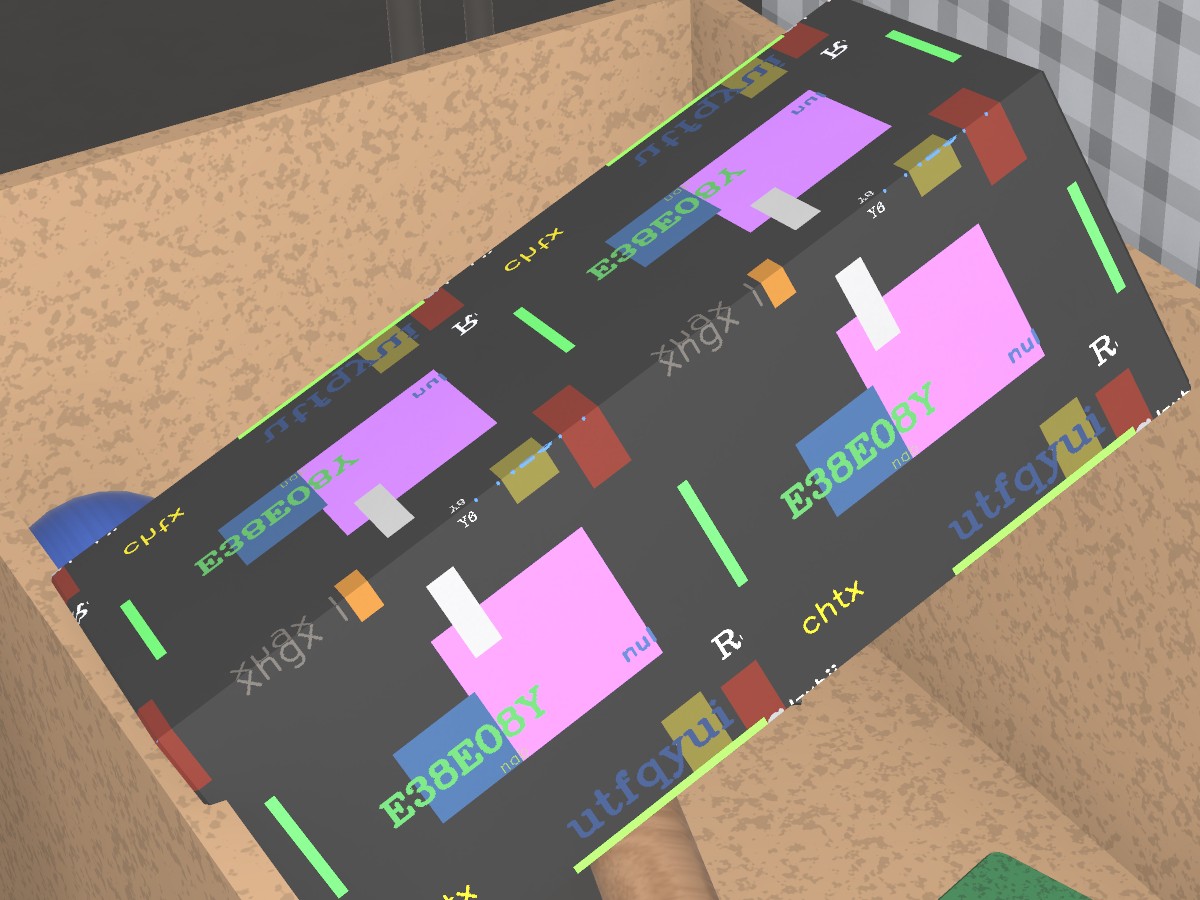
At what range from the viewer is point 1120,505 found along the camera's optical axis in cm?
63.2

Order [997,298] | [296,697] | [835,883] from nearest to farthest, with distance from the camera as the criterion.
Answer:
[296,697] < [997,298] < [835,883]

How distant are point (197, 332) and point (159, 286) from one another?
0.019 m

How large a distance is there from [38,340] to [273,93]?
6.952 ft

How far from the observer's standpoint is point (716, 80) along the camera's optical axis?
2.421 feet

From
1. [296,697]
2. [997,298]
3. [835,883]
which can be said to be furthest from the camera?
[835,883]

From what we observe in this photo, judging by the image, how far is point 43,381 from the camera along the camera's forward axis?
2.255ft

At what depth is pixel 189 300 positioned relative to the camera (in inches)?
27.51

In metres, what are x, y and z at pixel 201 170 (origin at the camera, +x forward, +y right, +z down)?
(0.682, -0.101, -0.071)

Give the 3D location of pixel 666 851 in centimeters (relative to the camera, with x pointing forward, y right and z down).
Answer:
(60.0, 1.5, 9.0)

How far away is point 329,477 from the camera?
1.627 ft

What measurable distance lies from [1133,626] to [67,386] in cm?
27.6

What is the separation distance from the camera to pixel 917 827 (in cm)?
69.7

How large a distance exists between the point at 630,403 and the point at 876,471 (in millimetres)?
55

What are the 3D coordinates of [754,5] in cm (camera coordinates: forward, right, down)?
(289.5, 16.7, -48.0)

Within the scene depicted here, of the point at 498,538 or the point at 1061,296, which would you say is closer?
the point at 498,538

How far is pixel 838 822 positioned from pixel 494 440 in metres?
0.257

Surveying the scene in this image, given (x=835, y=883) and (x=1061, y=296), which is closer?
(x=1061, y=296)

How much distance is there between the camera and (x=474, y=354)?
1.658 feet

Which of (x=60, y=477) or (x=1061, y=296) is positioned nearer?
(x=1061, y=296)

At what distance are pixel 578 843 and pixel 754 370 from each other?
9.5 cm

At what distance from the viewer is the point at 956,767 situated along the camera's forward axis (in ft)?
2.351

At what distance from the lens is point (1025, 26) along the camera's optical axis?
0.990 metres
